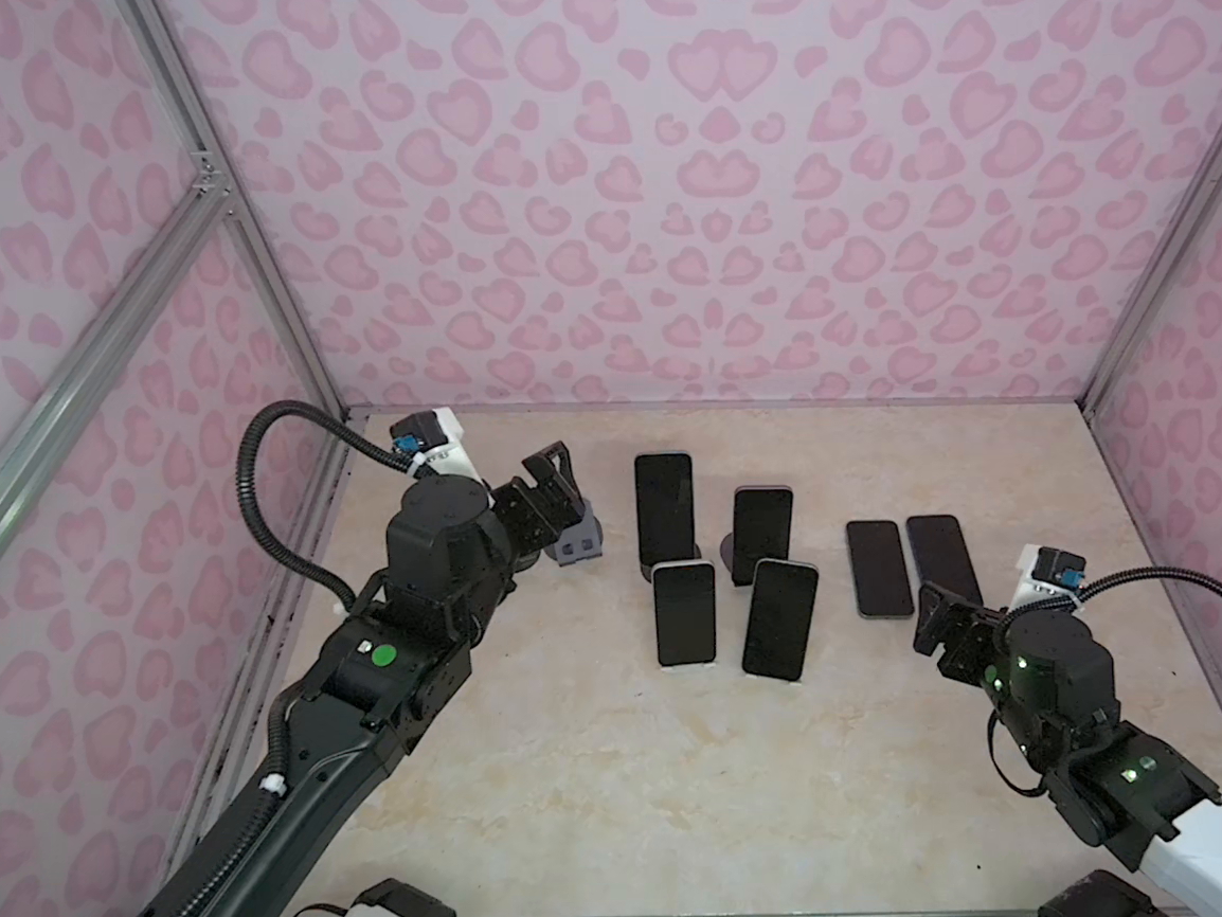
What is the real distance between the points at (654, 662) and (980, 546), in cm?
47.1
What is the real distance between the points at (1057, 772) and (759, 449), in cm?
67.7
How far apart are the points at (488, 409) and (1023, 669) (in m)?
0.890
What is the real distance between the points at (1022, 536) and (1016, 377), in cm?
28.8
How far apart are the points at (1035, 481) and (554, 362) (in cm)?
72.5
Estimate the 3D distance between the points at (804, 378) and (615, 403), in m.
0.299
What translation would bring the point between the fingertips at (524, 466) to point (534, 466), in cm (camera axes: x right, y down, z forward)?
2.5, 0.1, -9.3
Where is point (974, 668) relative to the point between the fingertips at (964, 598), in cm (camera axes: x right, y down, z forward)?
-2.4, 4.8, -9.2
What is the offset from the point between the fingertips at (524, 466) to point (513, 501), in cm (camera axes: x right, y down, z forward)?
1.0, 2.9, -10.4
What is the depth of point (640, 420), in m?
1.213
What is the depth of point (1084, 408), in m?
1.250
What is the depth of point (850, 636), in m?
0.979
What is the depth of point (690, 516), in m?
0.972
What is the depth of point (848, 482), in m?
1.140
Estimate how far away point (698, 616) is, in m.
0.897
